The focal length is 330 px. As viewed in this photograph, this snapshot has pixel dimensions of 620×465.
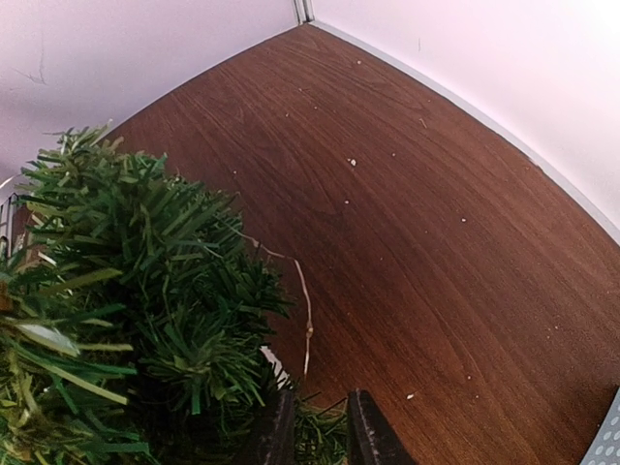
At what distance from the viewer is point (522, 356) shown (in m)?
0.236

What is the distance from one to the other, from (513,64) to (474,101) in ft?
0.314

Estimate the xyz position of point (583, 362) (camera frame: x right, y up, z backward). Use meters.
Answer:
(0.251, -0.124, -0.217)

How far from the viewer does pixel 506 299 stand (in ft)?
0.865

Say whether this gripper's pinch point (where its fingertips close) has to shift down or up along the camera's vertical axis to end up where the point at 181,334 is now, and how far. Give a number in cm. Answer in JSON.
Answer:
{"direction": "up", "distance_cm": 2.3}

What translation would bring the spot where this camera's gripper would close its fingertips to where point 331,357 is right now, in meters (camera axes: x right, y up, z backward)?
(0.013, -0.055, -0.175)

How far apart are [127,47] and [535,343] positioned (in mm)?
720

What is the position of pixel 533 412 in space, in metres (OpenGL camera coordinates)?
(0.189, -0.157, -0.209)

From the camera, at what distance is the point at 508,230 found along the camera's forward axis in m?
0.297

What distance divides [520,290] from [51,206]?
1.115 feet

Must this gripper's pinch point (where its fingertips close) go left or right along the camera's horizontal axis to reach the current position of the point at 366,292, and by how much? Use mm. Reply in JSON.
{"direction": "right", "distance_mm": 45}

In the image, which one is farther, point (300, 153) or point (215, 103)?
point (215, 103)

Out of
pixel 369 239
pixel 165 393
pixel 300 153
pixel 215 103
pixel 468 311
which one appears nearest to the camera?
pixel 165 393

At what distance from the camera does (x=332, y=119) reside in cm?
40.9

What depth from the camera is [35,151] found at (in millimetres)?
467

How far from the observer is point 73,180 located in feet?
0.286

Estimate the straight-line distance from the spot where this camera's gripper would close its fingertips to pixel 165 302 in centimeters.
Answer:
5.7

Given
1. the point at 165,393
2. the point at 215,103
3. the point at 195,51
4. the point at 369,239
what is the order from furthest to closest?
the point at 195,51 → the point at 215,103 → the point at 369,239 → the point at 165,393

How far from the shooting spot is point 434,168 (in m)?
0.348

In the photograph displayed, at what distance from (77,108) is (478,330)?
27.62 inches

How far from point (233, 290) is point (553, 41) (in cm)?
38.0

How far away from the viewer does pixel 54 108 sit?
44.4 centimetres

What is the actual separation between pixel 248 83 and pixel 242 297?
458 millimetres

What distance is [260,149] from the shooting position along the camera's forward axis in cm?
40.2

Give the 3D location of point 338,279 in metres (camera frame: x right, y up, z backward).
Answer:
(0.022, -0.045, -0.302)

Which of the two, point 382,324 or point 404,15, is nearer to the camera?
point 382,324
